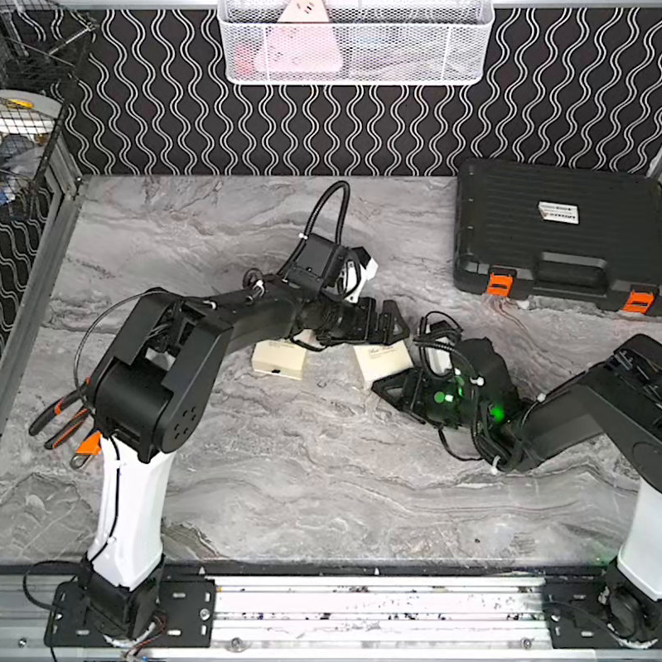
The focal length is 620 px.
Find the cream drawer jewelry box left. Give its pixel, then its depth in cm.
(270, 356), 95.5 cm
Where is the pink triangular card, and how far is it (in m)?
(306, 41), 0.878 m
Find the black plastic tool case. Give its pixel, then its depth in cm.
(522, 231), 106.5 cm
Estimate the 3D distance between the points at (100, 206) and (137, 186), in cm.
7.9
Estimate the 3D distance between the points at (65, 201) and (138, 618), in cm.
85.0
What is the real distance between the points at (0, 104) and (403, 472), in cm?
73.7
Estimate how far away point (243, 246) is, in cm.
112.3
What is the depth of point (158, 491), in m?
0.618
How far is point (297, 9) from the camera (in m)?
0.902
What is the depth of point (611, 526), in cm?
83.3
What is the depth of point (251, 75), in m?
0.928
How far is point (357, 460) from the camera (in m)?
0.885
